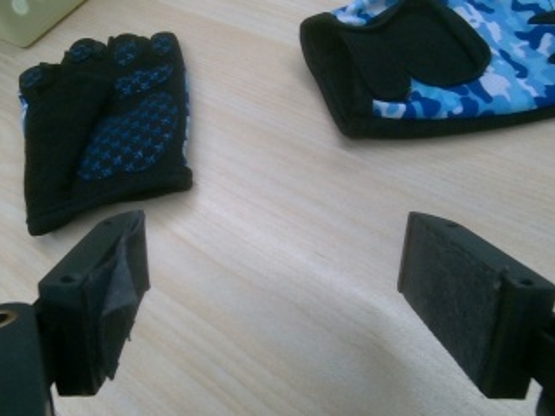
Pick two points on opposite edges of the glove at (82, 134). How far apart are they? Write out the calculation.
Physical span ≈ 7.6 cm
Opposite edges: (26, 138), (186, 128)
Apparent span = √((186 - 26)² + (138 - 128)²) = 160 px
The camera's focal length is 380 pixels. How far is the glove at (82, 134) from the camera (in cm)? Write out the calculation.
Distance = focal length · physical span / apparent span = 380 · 7.6 / 160 = 18.1 cm
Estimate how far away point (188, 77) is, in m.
0.198
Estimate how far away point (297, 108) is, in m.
0.178
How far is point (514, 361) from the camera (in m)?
0.066
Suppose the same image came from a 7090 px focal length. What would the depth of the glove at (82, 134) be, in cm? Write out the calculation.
Distance = focal length · physical span / apparent span = 7090 · 7.6 / 160 = 336.8 cm
